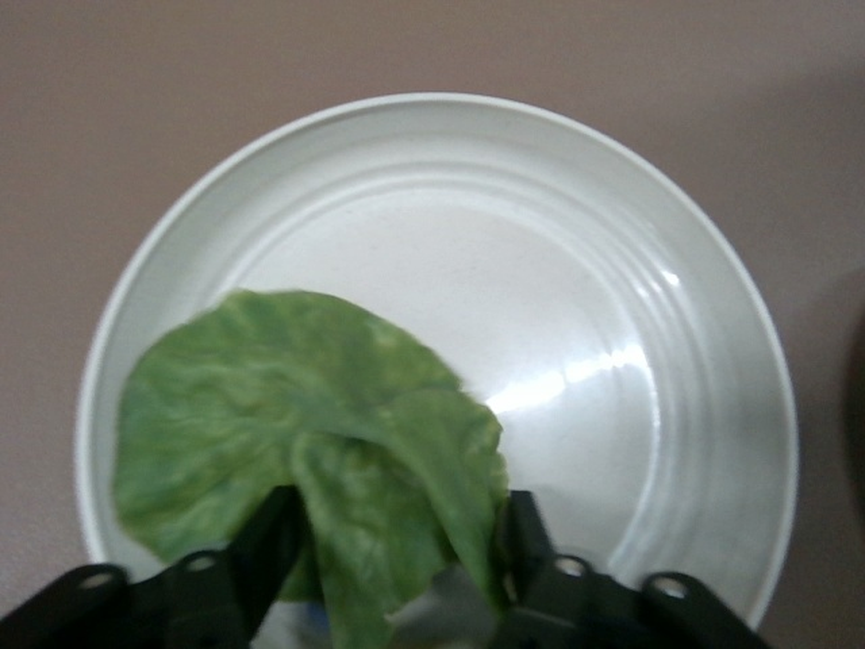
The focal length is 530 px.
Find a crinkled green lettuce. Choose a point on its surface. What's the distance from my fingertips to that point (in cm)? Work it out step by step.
Where the fingertips would meet: pixel (403, 528), depth ≈ 16.4 cm
Crinkled green lettuce: pixel (299, 388), depth ≈ 14.6 cm
Forward = object depth − fingertip depth = 14.6 − 16.4 = -1.8 cm
Right of the fingertips ≈ -2.8 cm
Down from the fingertips ≈ -4.6 cm
Distance = √(forward² + right² + down²) = √((-1.8)² + (-2.8)² + (-4.6)²) = 5.7 cm
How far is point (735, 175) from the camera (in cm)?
19.9
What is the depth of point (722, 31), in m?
0.22
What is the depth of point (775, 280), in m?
0.19
